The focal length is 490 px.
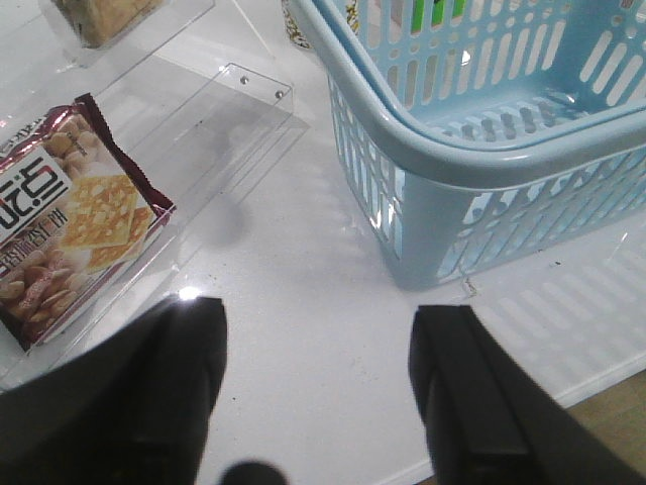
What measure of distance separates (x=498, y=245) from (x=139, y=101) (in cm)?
39.4

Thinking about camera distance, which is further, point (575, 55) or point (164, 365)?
point (575, 55)

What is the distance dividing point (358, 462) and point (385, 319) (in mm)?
101

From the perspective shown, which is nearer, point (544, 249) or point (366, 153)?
point (366, 153)

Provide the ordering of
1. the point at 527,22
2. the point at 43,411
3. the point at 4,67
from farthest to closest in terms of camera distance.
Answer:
the point at 4,67, the point at 527,22, the point at 43,411

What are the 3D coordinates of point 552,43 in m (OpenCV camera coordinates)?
(0.221, -0.170, 0.483)

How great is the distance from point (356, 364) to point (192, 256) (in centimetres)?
16.4

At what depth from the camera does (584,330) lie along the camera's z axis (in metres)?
0.37

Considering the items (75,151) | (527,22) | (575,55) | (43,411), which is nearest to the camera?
(43,411)

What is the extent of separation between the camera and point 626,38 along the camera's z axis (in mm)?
434

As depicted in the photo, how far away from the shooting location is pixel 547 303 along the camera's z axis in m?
0.38

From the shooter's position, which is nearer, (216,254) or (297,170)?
(216,254)

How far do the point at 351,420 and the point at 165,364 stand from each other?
274mm

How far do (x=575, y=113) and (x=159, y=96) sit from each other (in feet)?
1.41

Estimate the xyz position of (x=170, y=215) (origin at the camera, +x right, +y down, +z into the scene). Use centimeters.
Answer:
(-13.6, -0.4, 43.7)

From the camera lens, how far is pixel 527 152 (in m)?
0.23

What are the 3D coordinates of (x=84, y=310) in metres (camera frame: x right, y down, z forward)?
(-0.182, 0.069, 0.379)

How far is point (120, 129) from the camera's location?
508mm

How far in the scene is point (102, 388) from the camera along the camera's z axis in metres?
0.07

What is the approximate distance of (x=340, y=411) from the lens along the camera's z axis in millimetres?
340

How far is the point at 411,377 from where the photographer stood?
11.3 centimetres

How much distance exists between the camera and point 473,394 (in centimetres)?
8.3

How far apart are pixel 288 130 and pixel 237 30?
18.6 cm
